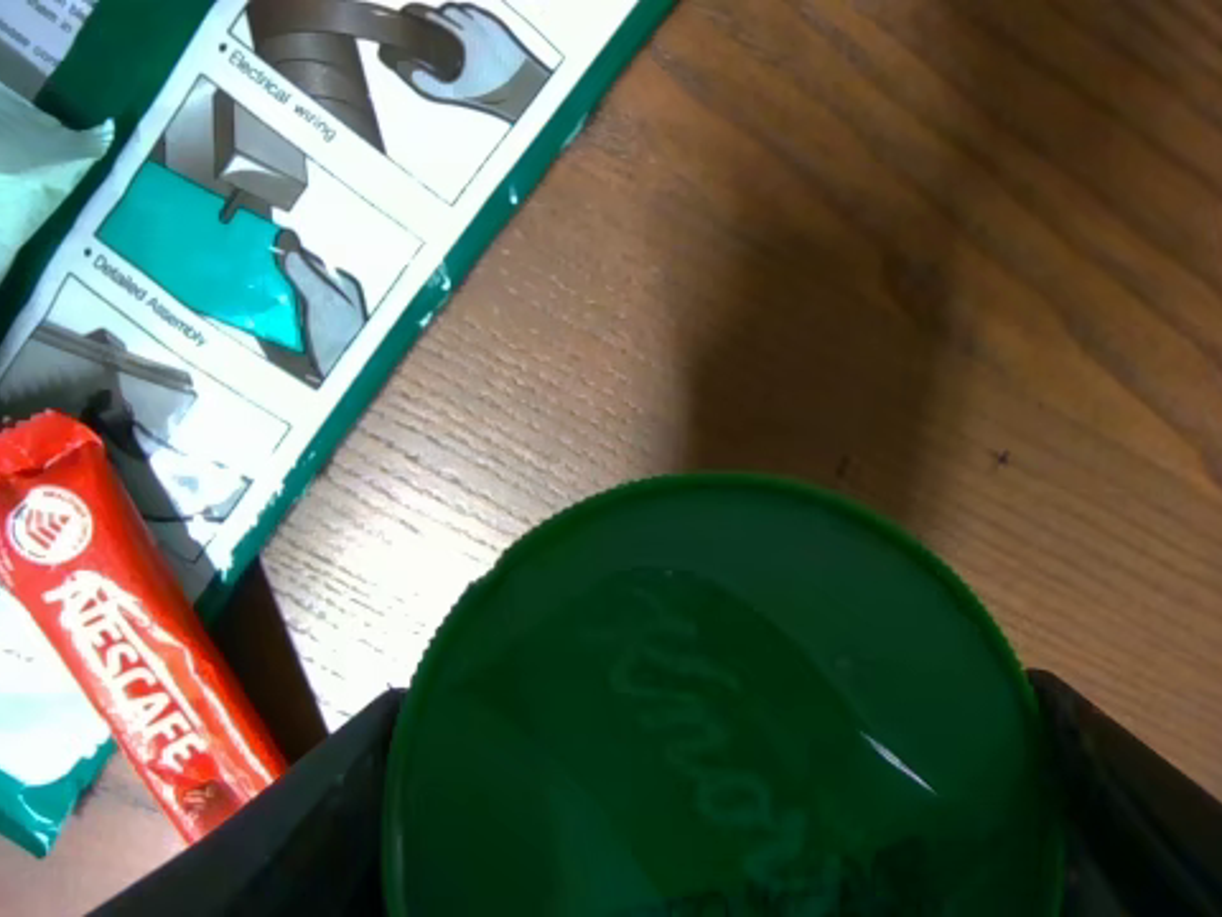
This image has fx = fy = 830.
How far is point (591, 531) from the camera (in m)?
0.081
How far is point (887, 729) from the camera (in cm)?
7.6
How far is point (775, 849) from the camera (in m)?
0.072
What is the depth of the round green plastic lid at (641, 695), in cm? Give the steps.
Real span: about 5.8 cm
Opposite edges: (407, 697), (1028, 693)
Span in pixels = sqrt((1028 - 407)^2 + (697 - 693)^2) = 621 px
Depth = focal length * real span / span in pixels = 830 * 5.8 / 621 = 7.8 cm
